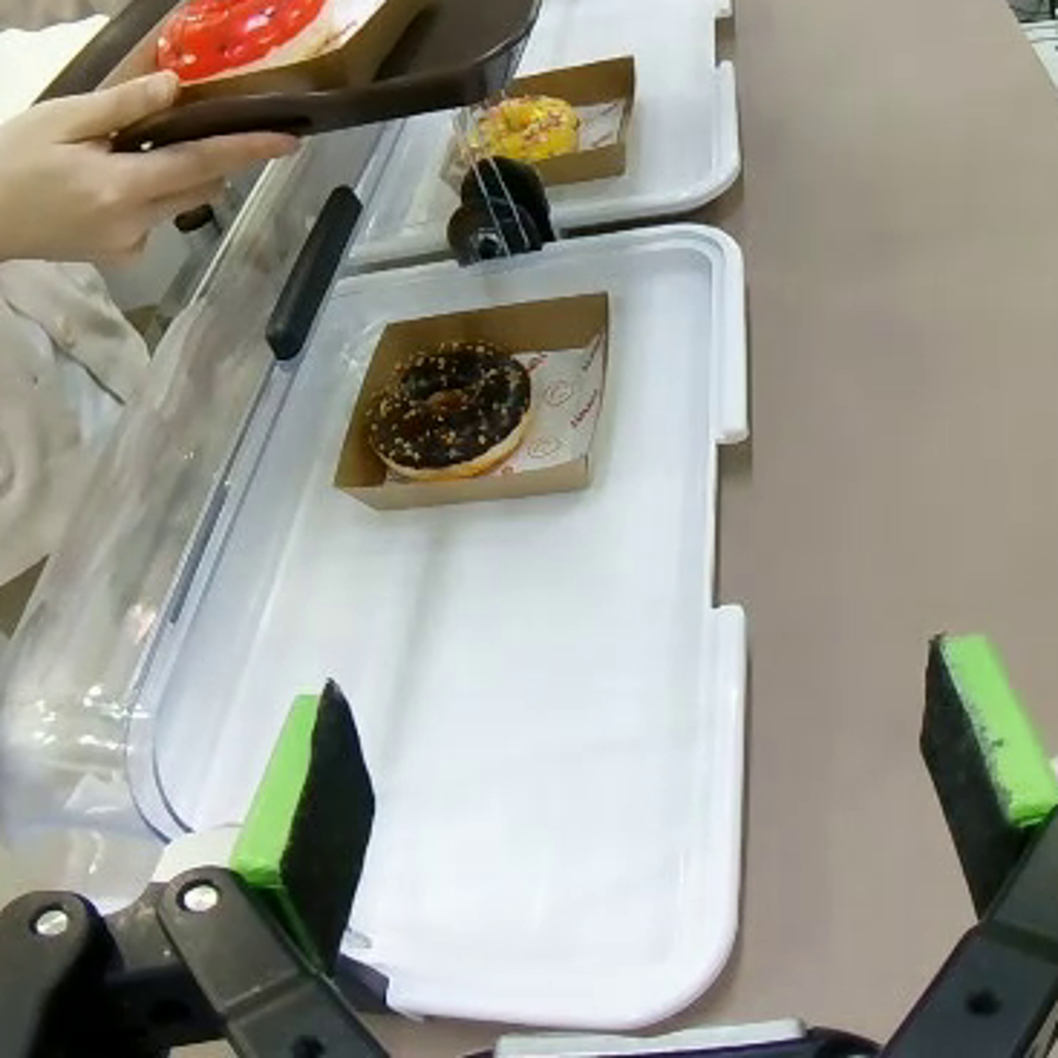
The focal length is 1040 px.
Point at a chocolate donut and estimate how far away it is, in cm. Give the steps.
Pixel: (448, 416)
Edge pixels: (370, 412), (529, 412)
Size in the image = 529 - 370 = 159 px
Actual size ≈ 9.0 cm
Distance = focal length · actual size / size in the image = 1040 · 9.0 / 159 = 58.9 cm
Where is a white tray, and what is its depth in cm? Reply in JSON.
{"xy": [652, 4], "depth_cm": 91.4}
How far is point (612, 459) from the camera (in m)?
0.537
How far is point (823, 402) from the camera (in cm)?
53.6
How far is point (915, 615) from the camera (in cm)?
43.1
